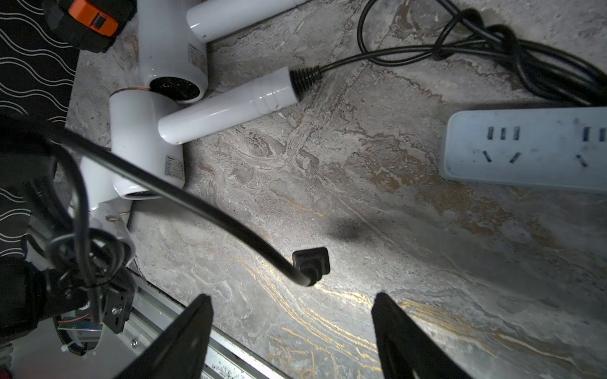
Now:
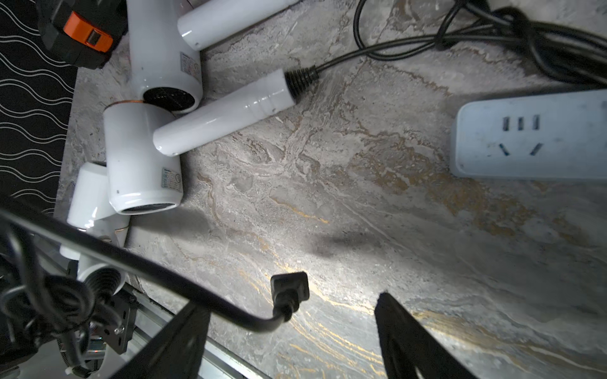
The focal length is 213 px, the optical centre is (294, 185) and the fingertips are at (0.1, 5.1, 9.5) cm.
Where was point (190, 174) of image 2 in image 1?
[192, 164]
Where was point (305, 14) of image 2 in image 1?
[311, 14]
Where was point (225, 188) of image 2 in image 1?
[226, 179]
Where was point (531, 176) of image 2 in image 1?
[510, 182]
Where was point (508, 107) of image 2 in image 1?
[493, 118]
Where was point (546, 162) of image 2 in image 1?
[523, 170]
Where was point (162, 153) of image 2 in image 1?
[166, 141]
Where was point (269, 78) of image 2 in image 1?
[275, 75]
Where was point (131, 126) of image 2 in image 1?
[137, 113]
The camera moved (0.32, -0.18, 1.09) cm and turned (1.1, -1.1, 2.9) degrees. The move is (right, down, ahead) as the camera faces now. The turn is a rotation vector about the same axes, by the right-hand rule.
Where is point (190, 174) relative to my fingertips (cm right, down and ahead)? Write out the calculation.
Match in image 1: (192, 164)
Lens distortion: small
Without the rotation = (192, 164) rotated by (-1.1, 1.1, -2.9) degrees = (196, 173)
Disparity in x = 196 - 190 = 6 px, too small to triangulate
Depth by eye ≈ 28.1 cm
Right of the camera ≈ -13.6 cm
Down from the camera ≈ -1.3 cm
Offset = (right, down, depth) - fingertips = (-13.6, -1.3, 28.1) - (0.1, 5.1, 9.5) = (-13.7, -6.4, 18.6) cm
If I closed now, would that point be between the fingertips? no
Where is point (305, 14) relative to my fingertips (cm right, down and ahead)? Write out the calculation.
Match in image 1: (311, 14)
Lens distortion: small
Without the rotation = (311, 14) rotated by (-1.1, 1.1, -2.9) degrees = (306, 20)
Disparity in y = 20 - 14 = 6 px, too small to triangulate
Depth by eye ≈ 22.9 cm
Right of the camera ≈ 1.2 cm
Down from the camera ≈ -17.2 cm
Offset = (right, down, depth) - fingertips = (1.2, -17.2, 22.9) - (0.1, 5.1, 9.5) = (1.1, -22.3, 13.4) cm
If I closed now, would that point be between the fingertips? no
